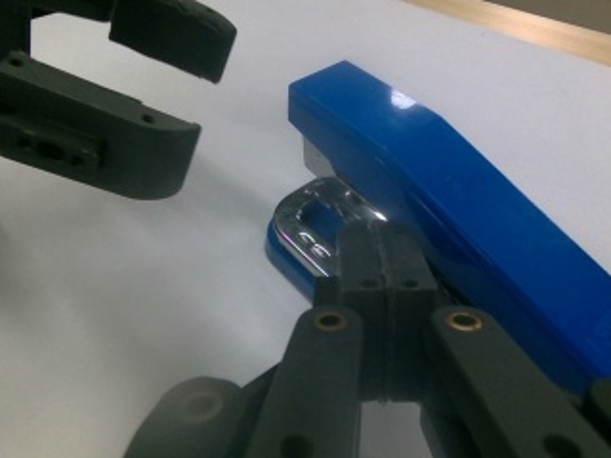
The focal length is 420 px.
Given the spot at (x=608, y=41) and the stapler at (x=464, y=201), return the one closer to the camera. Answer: The stapler at (x=464, y=201).
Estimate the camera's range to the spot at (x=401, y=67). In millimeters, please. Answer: Roughly 243 mm.
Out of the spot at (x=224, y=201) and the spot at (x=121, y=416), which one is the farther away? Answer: The spot at (x=224, y=201).
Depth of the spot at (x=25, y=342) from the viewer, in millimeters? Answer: Roughly 141 mm.
